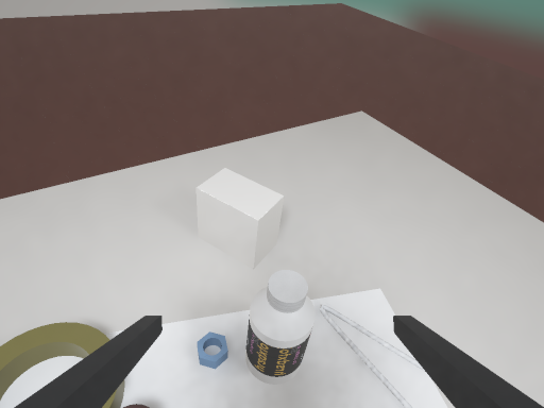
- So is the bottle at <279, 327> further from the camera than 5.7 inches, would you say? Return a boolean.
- true
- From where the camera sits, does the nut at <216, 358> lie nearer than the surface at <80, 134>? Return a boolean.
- true
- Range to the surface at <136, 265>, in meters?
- 0.404 meters
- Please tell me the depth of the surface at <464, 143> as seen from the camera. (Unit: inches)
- 97.3 inches
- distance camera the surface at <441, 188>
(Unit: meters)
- 0.576 meters
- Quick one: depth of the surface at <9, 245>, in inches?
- 16.0 inches
